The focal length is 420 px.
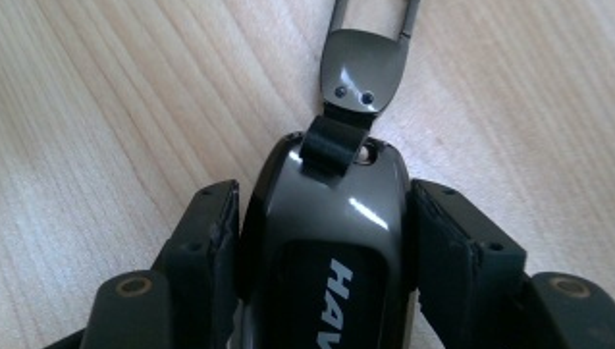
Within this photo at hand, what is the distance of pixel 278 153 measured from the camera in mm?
83

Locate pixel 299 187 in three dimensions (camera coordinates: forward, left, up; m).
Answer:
(0.080, 0.002, -0.003)

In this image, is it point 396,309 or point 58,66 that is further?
point 58,66

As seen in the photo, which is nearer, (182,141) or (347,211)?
(347,211)

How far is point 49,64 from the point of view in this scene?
0.377ft

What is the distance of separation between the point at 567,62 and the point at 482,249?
0.246 ft

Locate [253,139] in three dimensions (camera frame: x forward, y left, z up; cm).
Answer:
(11.3, 1.5, 0.9)

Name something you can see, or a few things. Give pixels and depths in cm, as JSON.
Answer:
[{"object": "HAVAL key fob", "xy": [322, 276], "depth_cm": 7.9}]

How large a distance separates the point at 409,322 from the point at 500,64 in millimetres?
73

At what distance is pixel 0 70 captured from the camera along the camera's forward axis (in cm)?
11.5

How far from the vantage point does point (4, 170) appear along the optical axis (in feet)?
0.370

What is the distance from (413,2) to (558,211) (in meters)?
0.067

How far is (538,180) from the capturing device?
113 mm

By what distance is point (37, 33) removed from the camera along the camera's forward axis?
116 mm

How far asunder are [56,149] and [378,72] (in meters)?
0.089

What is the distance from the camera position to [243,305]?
8.3cm

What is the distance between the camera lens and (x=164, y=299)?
0.205 ft
